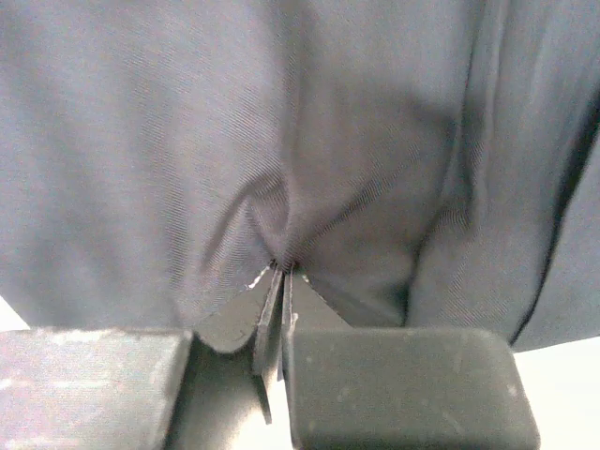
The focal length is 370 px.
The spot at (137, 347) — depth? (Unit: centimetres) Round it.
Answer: 3 cm
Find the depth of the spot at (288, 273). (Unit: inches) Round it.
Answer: 6 in
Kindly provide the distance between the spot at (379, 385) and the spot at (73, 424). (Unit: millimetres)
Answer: 25 mm
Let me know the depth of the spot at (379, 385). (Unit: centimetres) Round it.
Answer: 3 cm
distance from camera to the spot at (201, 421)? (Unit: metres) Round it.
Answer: 0.05 m
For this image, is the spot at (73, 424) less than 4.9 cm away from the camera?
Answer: yes
